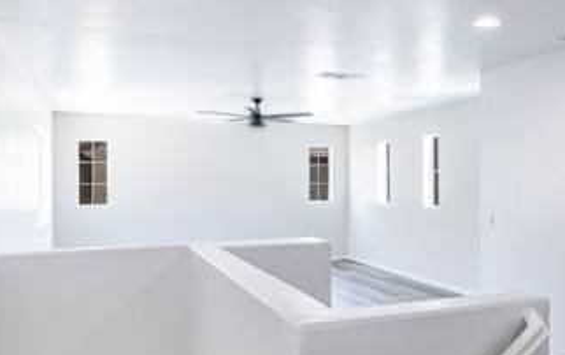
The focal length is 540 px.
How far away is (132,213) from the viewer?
9.43 m

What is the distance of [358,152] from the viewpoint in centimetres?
966

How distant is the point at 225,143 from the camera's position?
967cm

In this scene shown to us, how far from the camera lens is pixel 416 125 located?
7.66 metres

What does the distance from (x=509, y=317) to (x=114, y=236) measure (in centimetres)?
832

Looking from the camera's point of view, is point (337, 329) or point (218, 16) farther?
point (218, 16)

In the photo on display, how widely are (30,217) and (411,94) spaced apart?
3888 mm

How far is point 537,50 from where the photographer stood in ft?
12.6

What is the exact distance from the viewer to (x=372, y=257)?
9.05m

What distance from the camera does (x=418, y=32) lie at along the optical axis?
11.4 feet

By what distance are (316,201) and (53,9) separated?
6.93 m

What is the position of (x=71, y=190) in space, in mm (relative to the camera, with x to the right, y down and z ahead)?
(-3036, 220, 9354)

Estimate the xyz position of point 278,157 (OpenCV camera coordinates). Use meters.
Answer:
(0.05, -0.34, 9.90)

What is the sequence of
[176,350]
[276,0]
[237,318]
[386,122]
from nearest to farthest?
[237,318]
[276,0]
[176,350]
[386,122]

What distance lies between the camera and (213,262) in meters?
3.04

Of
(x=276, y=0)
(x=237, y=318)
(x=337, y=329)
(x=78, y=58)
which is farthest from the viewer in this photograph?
(x=78, y=58)

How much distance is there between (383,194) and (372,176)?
43 centimetres

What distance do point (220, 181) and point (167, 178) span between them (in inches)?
32.0

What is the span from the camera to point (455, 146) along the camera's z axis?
21.8ft

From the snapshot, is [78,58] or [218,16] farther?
[78,58]

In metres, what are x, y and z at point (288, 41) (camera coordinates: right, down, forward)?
(0.09, -0.95, 3.92)

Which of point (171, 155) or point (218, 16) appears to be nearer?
point (218, 16)

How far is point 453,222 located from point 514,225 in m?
2.37
